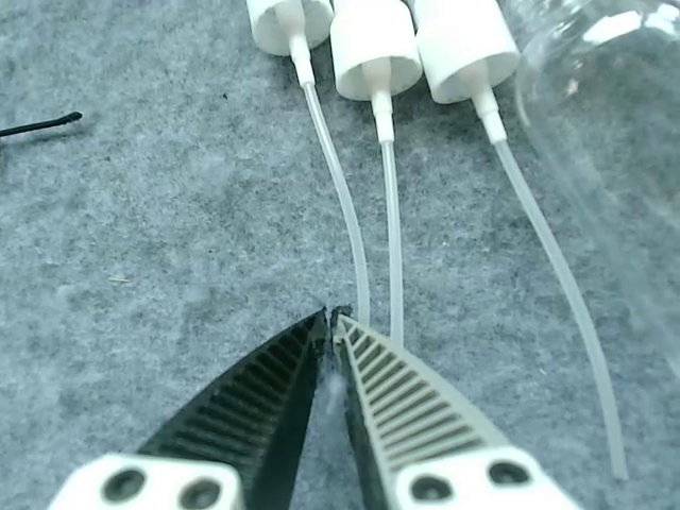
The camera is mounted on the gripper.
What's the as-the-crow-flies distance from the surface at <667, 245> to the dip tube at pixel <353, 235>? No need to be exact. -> 8cm
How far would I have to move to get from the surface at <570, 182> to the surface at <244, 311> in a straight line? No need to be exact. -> 10cm
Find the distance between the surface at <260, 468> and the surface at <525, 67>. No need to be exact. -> 12cm
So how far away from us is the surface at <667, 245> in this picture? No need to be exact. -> 12cm
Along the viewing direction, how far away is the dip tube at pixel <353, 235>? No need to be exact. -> 14cm
